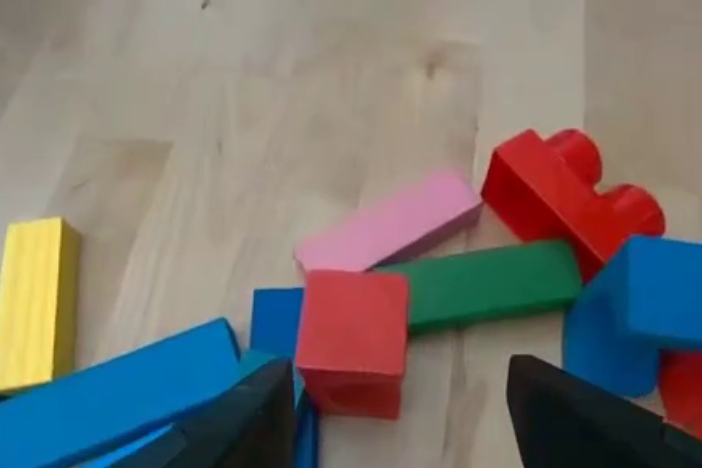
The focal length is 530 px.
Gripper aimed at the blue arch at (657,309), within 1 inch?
no
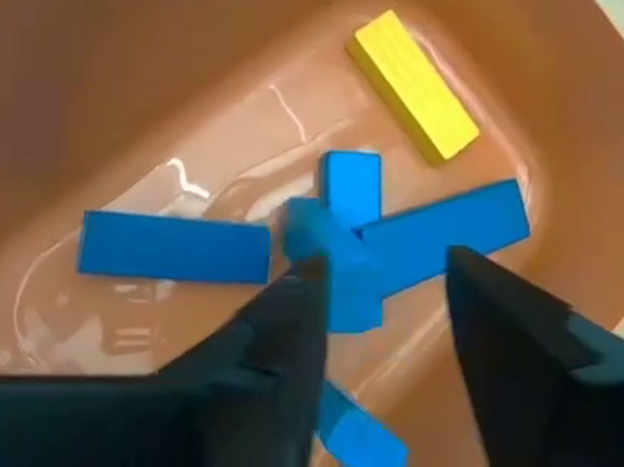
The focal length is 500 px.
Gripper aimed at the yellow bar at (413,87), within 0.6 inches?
no
